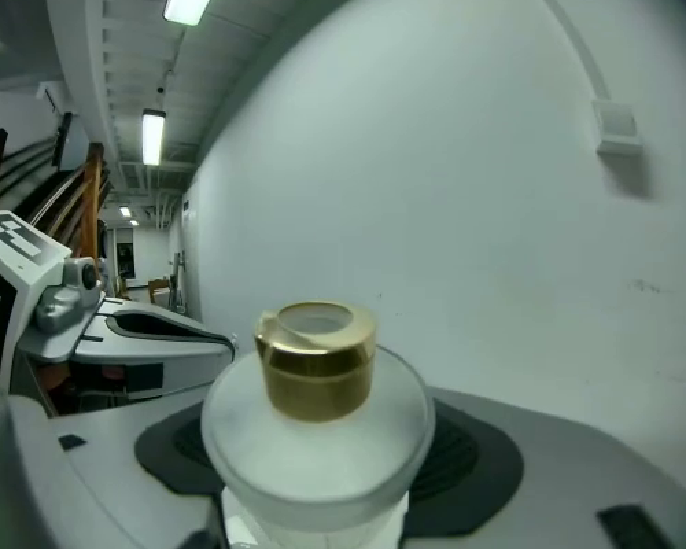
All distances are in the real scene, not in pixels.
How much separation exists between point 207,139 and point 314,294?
2.513m

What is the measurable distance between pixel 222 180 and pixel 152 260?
20.333 ft

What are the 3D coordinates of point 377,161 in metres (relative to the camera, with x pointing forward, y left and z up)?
(0.545, -0.102, 0.315)

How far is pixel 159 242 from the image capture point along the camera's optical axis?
516.3 centimetres

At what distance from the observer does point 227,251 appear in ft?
4.562

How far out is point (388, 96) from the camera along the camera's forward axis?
0.498 m

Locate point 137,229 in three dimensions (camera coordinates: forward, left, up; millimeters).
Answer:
(4618, 6287, 1481)

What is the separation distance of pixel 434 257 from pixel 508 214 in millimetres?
180

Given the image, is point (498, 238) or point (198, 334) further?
point (498, 238)

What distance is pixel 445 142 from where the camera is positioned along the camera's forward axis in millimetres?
423

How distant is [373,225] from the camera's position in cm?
56.9

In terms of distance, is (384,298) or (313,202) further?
(313,202)

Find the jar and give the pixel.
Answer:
(317, 402)

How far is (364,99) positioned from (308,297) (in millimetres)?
706

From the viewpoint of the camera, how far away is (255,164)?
104.0cm

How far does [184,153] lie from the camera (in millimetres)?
2339

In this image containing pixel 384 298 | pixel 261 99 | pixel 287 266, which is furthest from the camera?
pixel 261 99

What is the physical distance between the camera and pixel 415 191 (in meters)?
0.485
